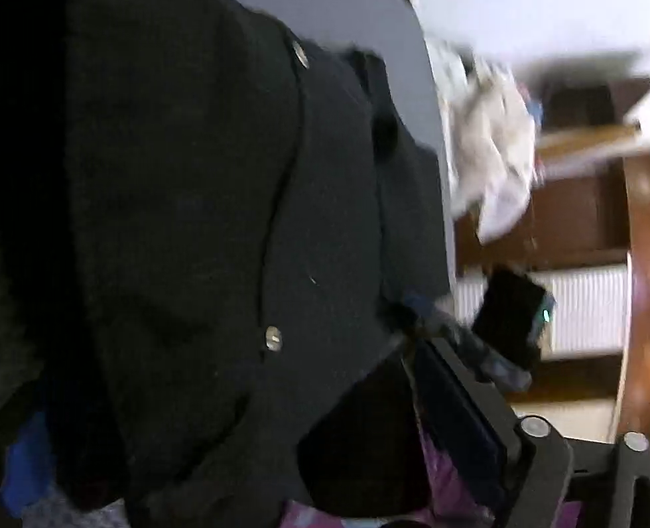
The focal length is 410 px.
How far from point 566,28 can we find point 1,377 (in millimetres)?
1482

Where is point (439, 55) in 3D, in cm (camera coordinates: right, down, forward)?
(35.8, -59.5, 105.3)

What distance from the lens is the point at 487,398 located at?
86mm

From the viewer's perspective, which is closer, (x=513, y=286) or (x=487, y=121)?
(x=513, y=286)

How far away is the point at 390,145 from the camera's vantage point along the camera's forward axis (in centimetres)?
33.1

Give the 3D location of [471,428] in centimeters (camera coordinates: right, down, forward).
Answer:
(3.3, 3.6, 8.1)

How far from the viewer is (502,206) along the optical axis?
127.7 cm

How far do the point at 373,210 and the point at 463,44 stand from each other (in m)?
1.18

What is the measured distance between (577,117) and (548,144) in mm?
497

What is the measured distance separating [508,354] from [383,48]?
38.0 centimetres

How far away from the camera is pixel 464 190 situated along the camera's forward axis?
1.18 metres

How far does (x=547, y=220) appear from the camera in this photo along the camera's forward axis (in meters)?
3.76

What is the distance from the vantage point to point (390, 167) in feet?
1.12

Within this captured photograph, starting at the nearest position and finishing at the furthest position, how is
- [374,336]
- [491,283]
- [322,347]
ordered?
[322,347] < [374,336] < [491,283]

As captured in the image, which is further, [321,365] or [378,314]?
[378,314]

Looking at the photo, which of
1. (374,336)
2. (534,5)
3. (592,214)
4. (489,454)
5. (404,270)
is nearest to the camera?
(489,454)

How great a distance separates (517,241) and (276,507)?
4.24 m

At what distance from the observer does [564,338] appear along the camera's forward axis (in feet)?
11.89

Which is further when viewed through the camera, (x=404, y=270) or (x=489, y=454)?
(x=404, y=270)

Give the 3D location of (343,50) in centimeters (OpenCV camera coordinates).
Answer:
(2.2, -18.5, 32.2)

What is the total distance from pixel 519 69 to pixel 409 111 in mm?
1146

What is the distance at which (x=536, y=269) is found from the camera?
378.1 centimetres

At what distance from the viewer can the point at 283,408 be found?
18.0cm
